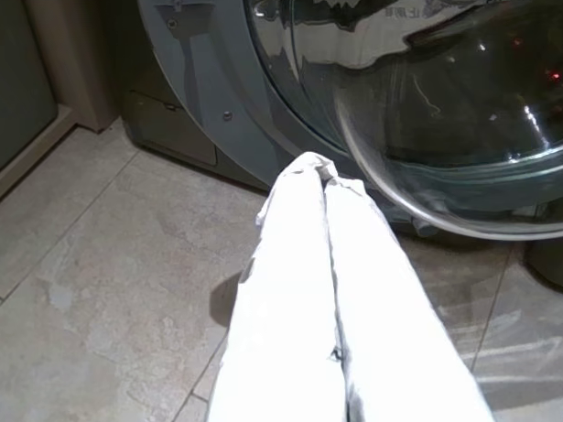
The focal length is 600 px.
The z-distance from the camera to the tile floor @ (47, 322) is 89.4 centimeters.
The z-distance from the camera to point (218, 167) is 102.2 centimeters.
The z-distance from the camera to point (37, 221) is 102.1 centimeters.
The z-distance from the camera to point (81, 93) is 106.6 centimeters.
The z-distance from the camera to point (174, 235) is 99.5 centimeters.
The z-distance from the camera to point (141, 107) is 101.0 centimeters.
